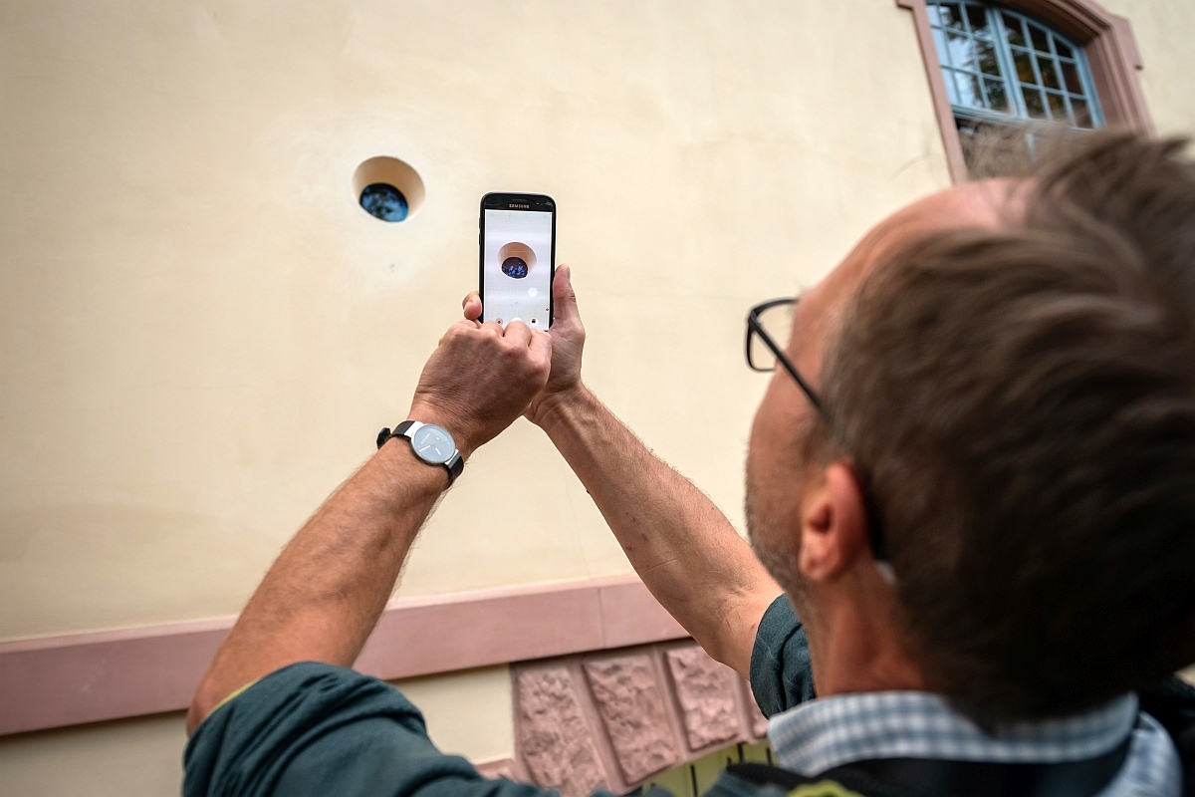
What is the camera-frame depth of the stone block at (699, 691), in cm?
283.8
